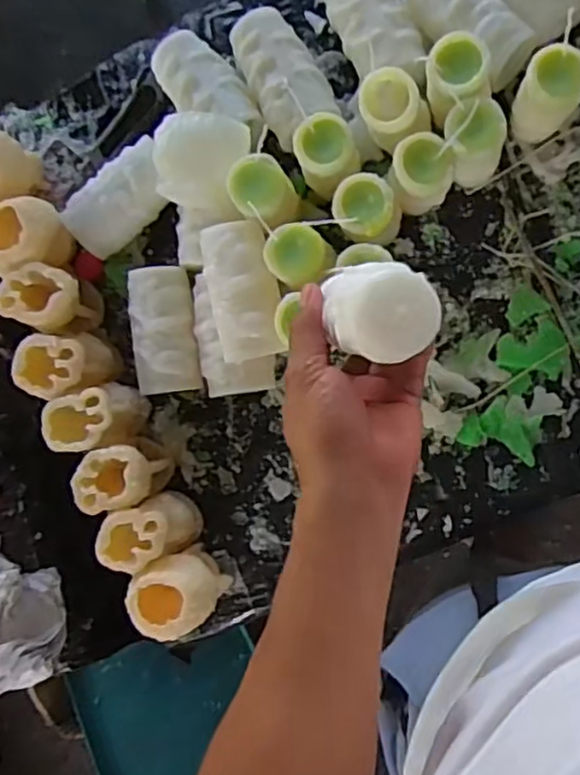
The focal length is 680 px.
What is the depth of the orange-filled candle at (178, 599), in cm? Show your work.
Edges: (211, 557), (138, 631)
Physical size ≈ 10.1 cm
Size in the image = √((211 − 138)² + (631 − 557)²) = 104 px
Depth = focal length × physical size / size in the image = 680 × 10.1 / 104 = 66.0 cm
